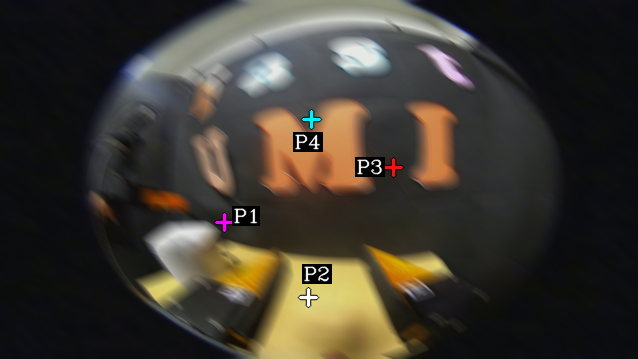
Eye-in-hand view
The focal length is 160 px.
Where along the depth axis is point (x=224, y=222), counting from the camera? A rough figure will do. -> Roughly 70 centimetres
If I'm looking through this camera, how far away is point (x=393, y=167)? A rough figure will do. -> Roughly 45 centimetres
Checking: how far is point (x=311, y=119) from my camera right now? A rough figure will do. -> Roughly 47 centimetres
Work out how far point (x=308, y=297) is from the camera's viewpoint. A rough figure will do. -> Roughly 40 centimetres
